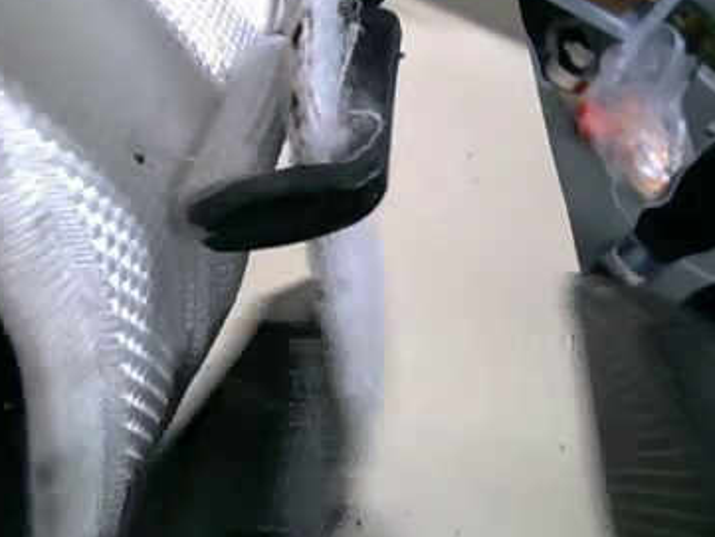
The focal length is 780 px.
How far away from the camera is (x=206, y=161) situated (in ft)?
0.25

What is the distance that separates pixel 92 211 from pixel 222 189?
0.037 feet

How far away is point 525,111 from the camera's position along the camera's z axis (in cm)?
25.4

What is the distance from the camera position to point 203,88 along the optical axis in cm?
8.1

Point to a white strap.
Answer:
[329,2]

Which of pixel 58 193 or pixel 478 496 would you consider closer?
pixel 58 193

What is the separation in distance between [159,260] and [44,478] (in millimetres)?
20

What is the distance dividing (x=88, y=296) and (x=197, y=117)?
2.4 cm

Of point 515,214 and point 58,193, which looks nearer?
point 58,193

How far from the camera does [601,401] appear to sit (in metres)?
0.08

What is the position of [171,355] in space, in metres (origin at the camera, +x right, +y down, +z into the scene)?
(-0.016, 0.008, 0.070)

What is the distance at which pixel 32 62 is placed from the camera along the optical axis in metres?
0.07

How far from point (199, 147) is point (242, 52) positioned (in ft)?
0.05

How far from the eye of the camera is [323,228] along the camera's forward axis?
0.07m

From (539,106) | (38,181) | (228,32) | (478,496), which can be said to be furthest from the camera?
(539,106)

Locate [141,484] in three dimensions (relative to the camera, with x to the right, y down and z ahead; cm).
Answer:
(-1.8, 1.8, 6.5)

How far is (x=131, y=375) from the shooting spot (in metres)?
0.07

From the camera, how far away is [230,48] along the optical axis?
8.7 cm
